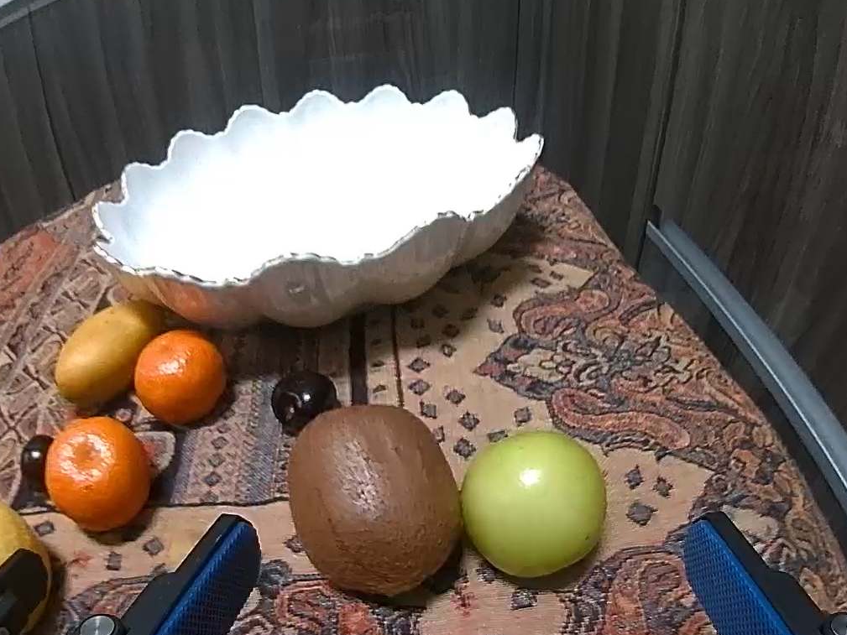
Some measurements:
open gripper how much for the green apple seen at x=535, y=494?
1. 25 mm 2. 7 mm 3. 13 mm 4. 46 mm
4
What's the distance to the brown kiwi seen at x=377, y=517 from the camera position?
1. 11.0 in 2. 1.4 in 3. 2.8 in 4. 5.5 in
4
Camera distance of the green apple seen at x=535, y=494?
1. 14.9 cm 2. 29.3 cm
1
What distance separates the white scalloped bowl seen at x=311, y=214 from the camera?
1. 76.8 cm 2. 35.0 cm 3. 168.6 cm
2
